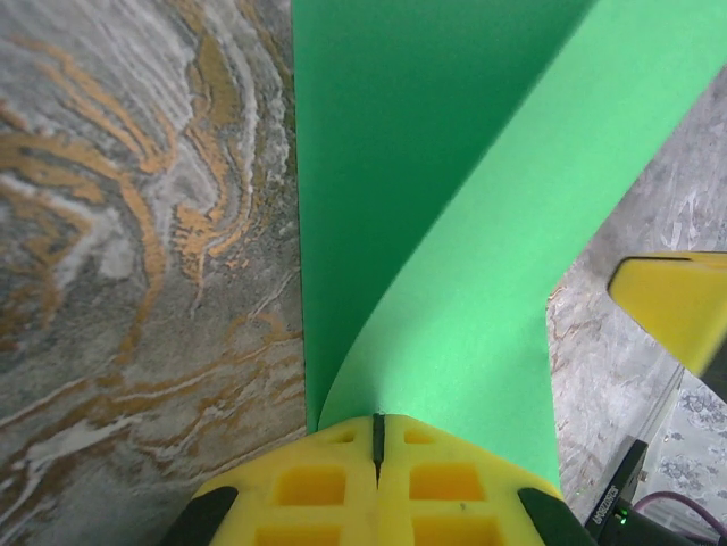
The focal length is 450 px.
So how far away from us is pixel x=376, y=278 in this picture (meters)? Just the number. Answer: 0.083
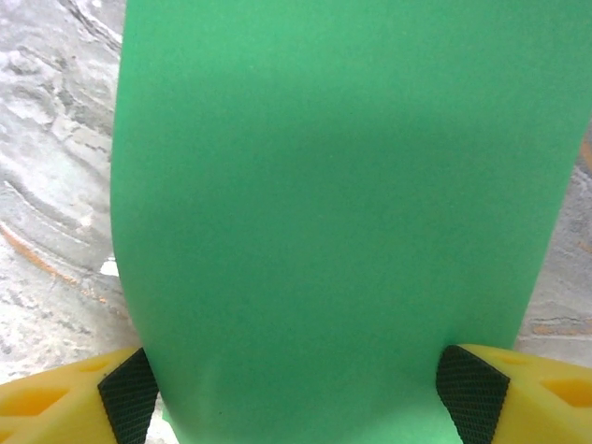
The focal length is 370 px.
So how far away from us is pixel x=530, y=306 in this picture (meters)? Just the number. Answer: 0.086
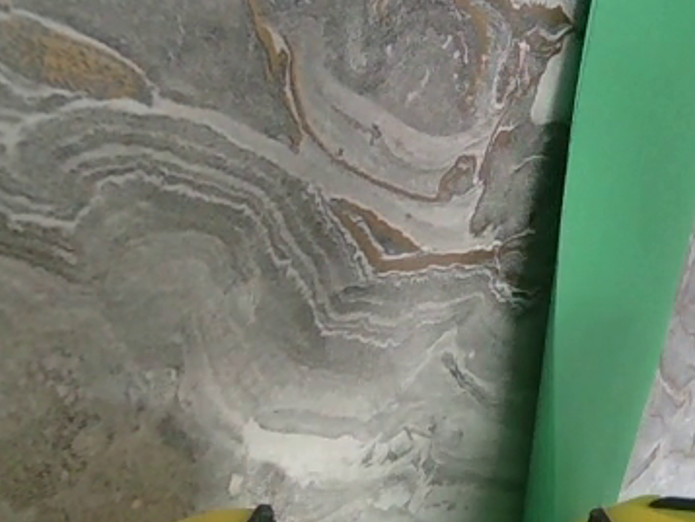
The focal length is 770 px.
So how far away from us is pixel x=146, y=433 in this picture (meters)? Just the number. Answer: 0.090
